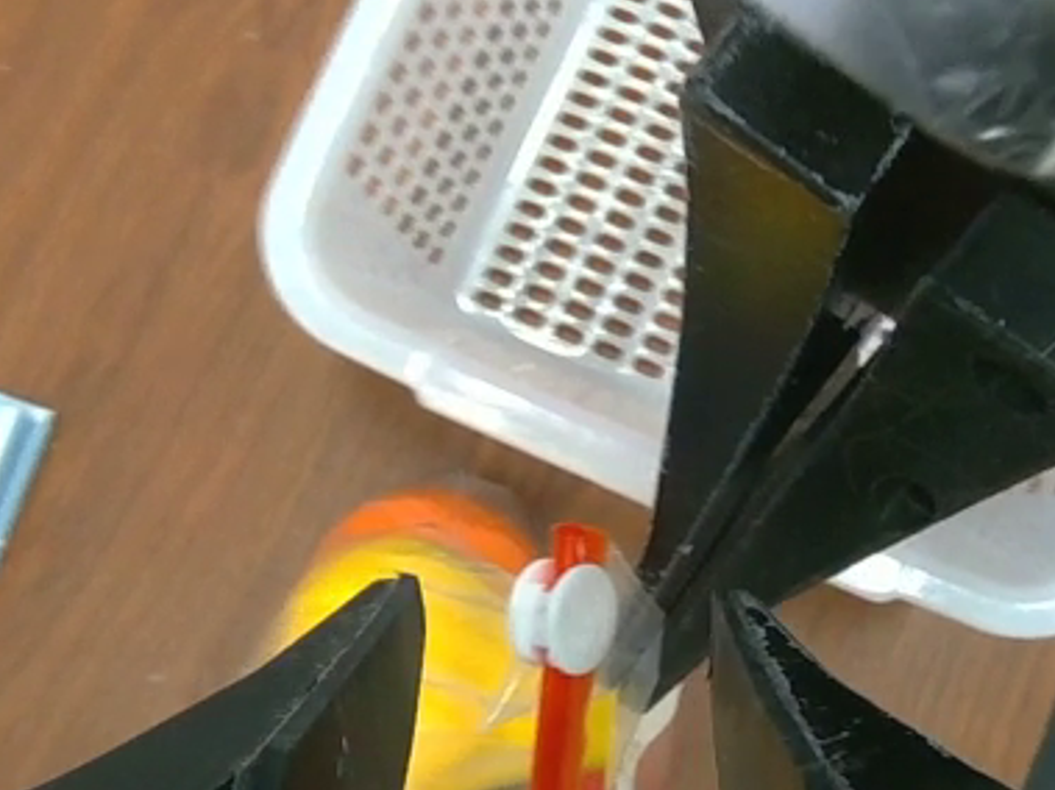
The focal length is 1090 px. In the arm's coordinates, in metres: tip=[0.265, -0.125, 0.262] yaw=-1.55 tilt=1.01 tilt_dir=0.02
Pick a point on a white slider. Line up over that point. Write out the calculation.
White slider: at (563, 610)
Going straight down, the gripper lands at: (563, 610)
Gap right in the picture ≈ 0.000 m
Gap up in the picture ≈ 0.000 m
Picture right, in the arm's axes = (cos(yaw), sin(yaw)) = (cos(-1.55), sin(-1.55)) = (0.021, -1.000)
Picture up, in the arm's axes = (-sin(yaw), cos(yaw)) = (1.000, 0.021)
Move = gap right · picture right + gap up · picture up = 0.000 · (0.021, -1.000) + 0.000 · (1.000, 0.021) = (0.000, 0.000) m
New position = tip + move = (0.265, -0.125) + (0.000, 0.000) = (0.265, -0.125) m
Length of the move = √(0.000² + 0.000²) = 0.000 m
Lined up before the move (within 0.02 m)? 0.000 < 0.02, so yes
